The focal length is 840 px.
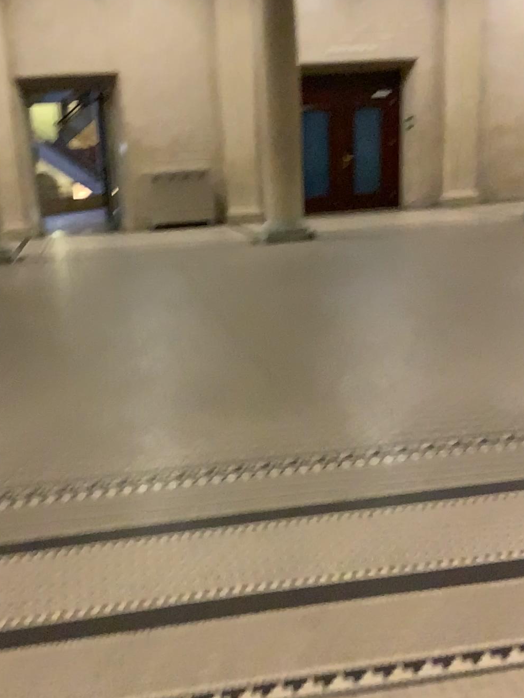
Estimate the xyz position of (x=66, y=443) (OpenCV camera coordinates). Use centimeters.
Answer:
(-93, 45, 397)

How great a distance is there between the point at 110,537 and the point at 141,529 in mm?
123

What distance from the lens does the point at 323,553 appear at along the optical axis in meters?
2.83

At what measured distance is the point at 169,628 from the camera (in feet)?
7.89

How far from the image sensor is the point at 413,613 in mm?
2383

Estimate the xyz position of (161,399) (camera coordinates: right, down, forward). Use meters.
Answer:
(-0.56, 0.28, 4.62)

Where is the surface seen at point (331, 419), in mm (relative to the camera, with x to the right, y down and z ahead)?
(354, 363, 4321)

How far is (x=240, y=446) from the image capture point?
3.94 m

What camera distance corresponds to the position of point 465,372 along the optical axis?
4.84 metres

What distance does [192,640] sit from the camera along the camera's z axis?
2333 millimetres

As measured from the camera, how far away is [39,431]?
13.5 ft

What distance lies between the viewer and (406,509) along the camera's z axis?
314cm

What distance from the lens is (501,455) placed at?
3.58m
